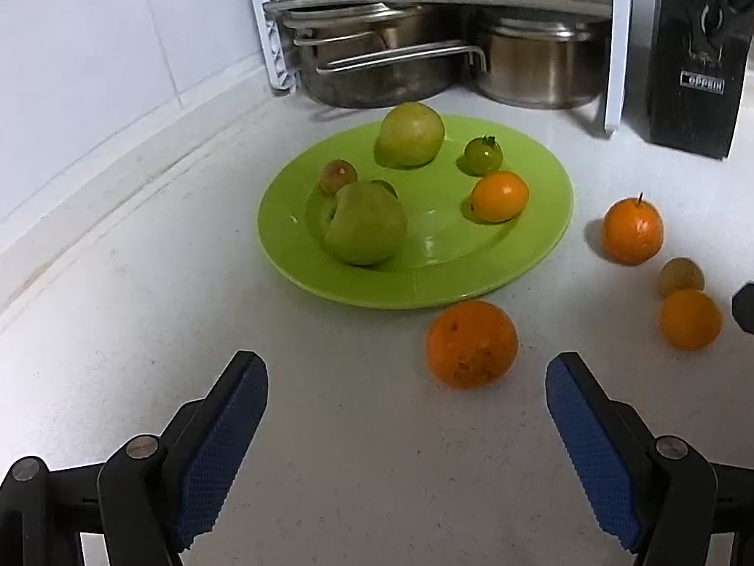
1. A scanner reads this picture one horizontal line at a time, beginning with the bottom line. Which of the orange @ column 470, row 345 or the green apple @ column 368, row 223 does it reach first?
the orange
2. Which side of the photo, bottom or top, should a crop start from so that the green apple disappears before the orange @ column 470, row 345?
top
